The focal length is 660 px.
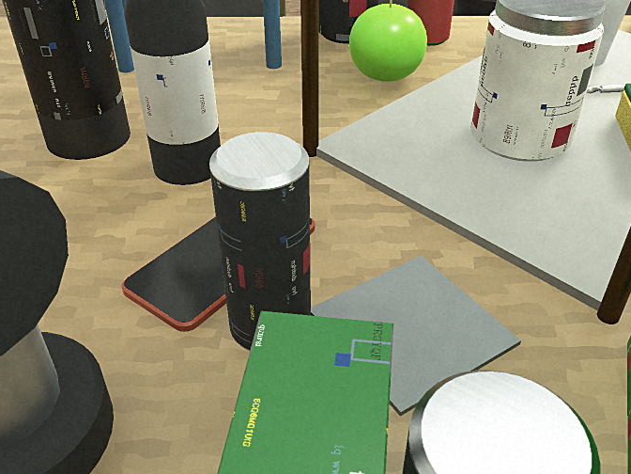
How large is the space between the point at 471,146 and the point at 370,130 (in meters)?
0.093

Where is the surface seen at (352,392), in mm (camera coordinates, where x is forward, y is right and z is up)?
(266, 15, -63)

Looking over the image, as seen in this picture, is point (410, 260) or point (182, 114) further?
point (182, 114)

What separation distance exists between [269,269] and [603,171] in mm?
339

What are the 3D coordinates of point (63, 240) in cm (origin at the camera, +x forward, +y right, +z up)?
(29.3, -11.1, -0.1)

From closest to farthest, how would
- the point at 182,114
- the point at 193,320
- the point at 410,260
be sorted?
the point at 193,320 → the point at 410,260 → the point at 182,114

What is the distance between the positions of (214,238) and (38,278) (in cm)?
21.2

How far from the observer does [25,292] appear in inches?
11.12

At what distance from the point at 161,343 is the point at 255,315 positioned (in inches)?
2.96

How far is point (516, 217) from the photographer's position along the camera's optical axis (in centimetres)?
51.1

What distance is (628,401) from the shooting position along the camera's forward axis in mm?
386

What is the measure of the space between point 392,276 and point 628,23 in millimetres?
578

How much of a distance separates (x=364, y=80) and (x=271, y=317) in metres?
0.465

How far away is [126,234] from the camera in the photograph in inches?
20.06

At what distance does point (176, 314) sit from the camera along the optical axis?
17.05 inches

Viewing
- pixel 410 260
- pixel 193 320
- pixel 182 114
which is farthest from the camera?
pixel 182 114

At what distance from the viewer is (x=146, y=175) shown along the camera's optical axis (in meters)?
0.571

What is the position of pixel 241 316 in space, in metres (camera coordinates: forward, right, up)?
(0.397, -0.044, -0.048)

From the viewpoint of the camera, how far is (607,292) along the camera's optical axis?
42.6 cm

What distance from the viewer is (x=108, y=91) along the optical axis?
0.570m

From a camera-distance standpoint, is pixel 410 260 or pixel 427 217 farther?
pixel 427 217

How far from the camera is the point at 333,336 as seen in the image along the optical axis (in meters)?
0.289
